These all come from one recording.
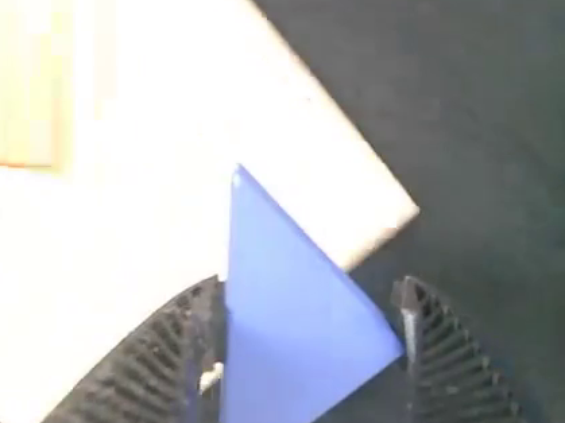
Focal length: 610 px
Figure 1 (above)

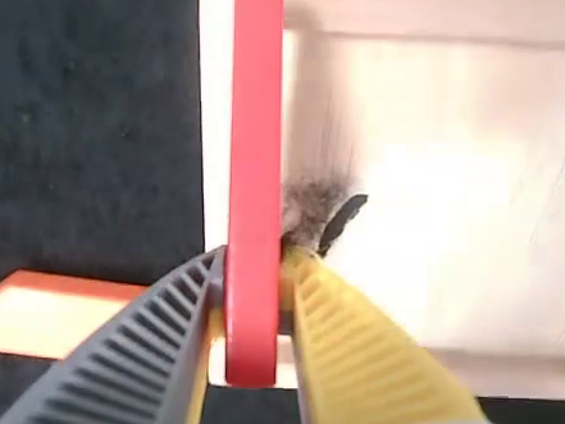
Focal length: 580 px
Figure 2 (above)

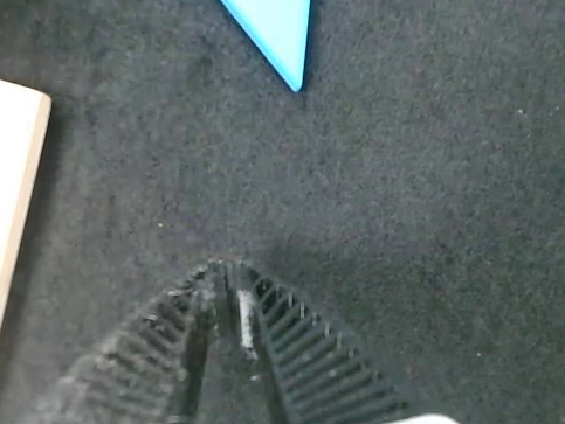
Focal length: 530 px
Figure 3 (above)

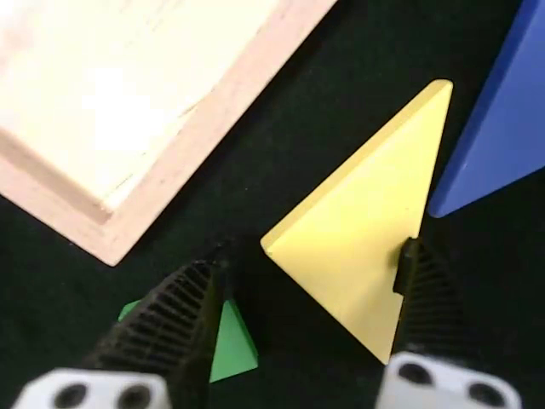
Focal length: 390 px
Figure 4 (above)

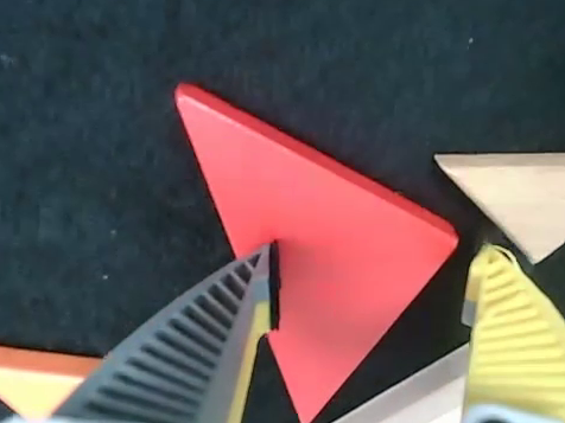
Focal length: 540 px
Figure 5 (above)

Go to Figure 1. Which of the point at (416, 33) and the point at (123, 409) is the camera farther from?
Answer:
The point at (416, 33).
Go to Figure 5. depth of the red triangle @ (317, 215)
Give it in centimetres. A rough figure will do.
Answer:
12 centimetres.
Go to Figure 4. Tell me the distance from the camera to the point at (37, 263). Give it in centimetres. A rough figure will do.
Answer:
12 centimetres.
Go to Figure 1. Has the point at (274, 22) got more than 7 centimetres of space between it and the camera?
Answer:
Yes.
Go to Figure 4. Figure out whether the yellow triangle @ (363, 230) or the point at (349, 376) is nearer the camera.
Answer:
The yellow triangle @ (363, 230).
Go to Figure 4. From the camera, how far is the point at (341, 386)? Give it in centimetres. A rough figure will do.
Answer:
15 centimetres.
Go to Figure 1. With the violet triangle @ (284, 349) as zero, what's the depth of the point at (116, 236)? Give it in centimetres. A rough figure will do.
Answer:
4 centimetres.
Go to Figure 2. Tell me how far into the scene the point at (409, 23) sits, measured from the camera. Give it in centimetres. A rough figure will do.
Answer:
12 centimetres.
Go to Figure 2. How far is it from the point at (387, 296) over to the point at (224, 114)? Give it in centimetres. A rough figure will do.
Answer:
7 centimetres.
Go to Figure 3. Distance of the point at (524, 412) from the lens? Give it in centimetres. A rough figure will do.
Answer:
15 centimetres.
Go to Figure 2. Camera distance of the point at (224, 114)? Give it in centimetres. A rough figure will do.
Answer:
13 centimetres.
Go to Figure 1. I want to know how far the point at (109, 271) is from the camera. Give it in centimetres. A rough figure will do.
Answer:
16 centimetres.
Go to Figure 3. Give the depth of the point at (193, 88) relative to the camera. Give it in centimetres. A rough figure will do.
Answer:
14 centimetres.
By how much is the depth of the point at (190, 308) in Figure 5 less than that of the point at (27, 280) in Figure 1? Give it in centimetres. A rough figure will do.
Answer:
6 centimetres.
